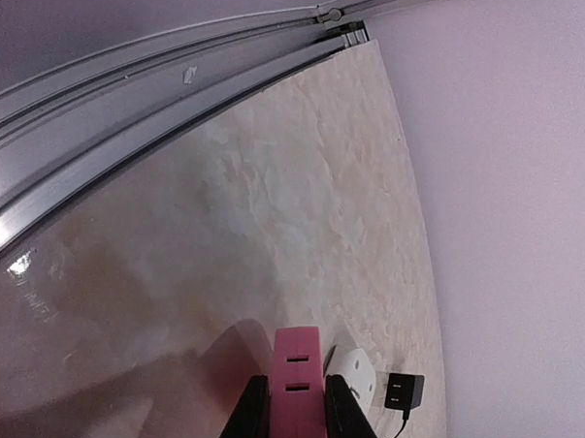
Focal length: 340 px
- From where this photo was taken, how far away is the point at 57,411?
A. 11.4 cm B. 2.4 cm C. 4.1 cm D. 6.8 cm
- D.
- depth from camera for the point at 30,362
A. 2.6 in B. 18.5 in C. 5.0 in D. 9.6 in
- A.
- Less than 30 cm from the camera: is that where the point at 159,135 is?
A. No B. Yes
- B.
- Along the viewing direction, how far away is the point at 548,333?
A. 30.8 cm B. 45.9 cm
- B.
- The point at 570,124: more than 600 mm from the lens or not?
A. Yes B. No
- B.
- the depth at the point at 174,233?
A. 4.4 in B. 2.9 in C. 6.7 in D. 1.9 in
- A.
